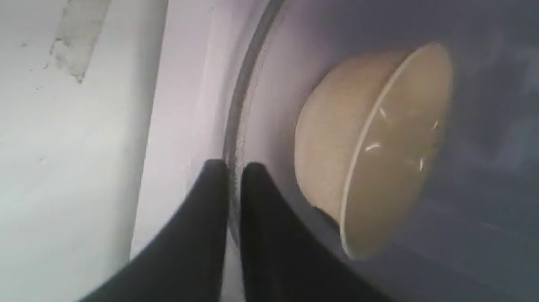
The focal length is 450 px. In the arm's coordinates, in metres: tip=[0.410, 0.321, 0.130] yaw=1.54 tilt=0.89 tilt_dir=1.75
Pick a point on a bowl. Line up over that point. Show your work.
Bowl: at (383, 143)
Going straight down, the gripper lands at: (18, 128)
Offset right in the image ≈ 0.191 m
Offset up in the image ≈ -0.030 m
Image right, in the arm's axes = (cos(yaw), sin(yaw)) = (cos(1.54), sin(1.54)) = (0.031, 1.000)
Image up, in the arm's axes = (-sin(yaw), cos(yaw)) = (-1.000, 0.031)
Move = offset right · image right + offset up · image up = 0.191 · (0.031, 1.000) + (-0.030) · (-1.000, 0.031) = (0.036, 0.190) m
Target = tip + move = (0.410, 0.321) + (0.036, 0.190) = (0.446, 0.511) m
Length of the move = √(0.036² + 0.190²) = 0.193 m
Lined up before the move (within 0.02 m)? 0.193 ≥ 0.02, so no
